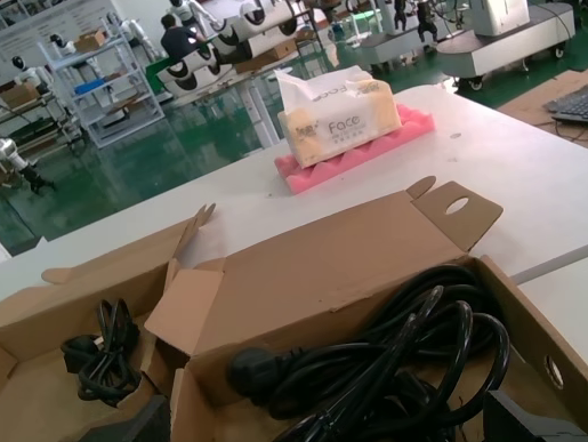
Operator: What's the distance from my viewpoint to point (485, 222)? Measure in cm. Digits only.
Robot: 34.1
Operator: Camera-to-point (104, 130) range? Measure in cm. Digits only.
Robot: 568.9
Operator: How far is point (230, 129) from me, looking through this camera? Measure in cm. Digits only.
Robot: 419.2
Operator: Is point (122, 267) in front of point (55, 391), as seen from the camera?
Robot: No
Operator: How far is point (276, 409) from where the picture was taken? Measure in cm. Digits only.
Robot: 30.7
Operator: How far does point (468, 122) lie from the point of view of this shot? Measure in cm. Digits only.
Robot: 61.5
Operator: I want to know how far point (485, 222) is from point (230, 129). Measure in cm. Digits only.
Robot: 401.2
